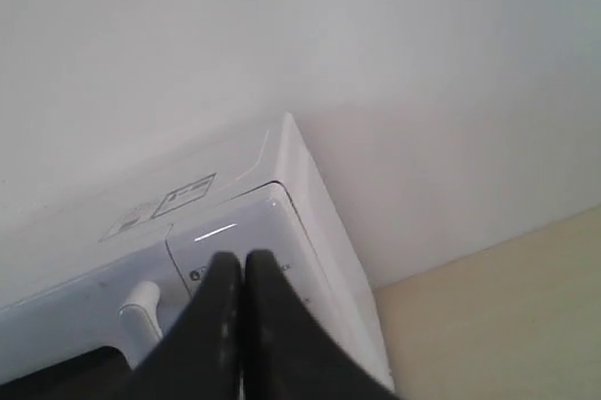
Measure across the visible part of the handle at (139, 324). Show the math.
Real size ≈ 2.1 cm
Endpoints: (123, 325), (158, 323)
Size in pixels = √((158 − 123)² + (325 − 323)²) = 35 px
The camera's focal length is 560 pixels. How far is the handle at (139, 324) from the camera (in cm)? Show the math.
Depth = focal length × real size / size in pixels = 560 × 2.1 / 35 = 33.6 cm
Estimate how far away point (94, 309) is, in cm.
37.6
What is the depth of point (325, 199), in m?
0.572
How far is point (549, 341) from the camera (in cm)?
49.3
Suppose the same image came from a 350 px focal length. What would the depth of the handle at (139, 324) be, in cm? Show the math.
Depth = focal length × real size / size in pixels = 350 × 2.1 / 35 = 21.0 cm
